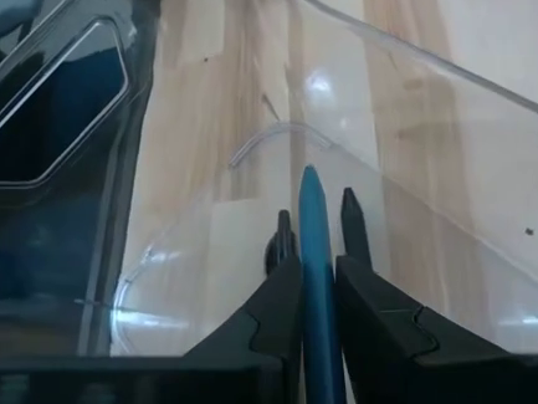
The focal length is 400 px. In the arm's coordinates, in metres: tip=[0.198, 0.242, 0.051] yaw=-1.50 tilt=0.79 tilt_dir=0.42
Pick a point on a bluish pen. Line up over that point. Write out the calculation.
Bluish pen: pixel (313, 249)
Where the gripper would land: (319, 268)
Error right in the image ~ 0.000 m
Error up in the image ~ 0.003 m
Image right, in the arm's axes = (cos(yaw), sin(yaw)) = (cos(-1.50), sin(-1.50)) = (0.071, -0.997)
Image up, in the arm's axes = (-sin(yaw), cos(yaw)) = (0.997, 0.071)
Move = error right * image right + error up * image up = 0.000 * (0.071, -0.997) + 0.003 * (0.997, 0.071) = (0.003, 0.000) m
New position = tip + move = (0.198, 0.242) + (0.003, 0.000) = (0.201, 0.242) m
Length of the move = sqrt(0.003**2 + 0.000**2) = 0.003 m
Lined up already (within 0.02 m)? 0.003 < 0.02, so yes
